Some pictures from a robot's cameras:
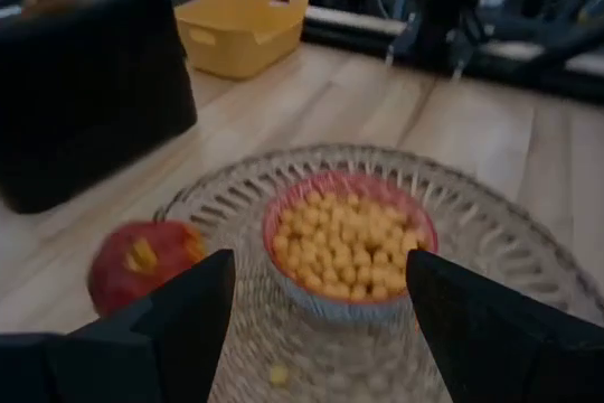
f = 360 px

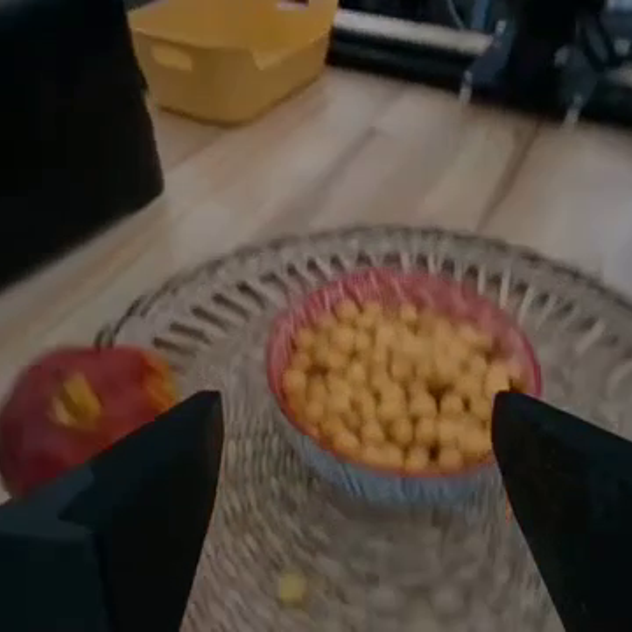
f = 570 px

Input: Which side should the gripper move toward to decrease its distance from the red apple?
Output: left
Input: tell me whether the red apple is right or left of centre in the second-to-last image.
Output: left
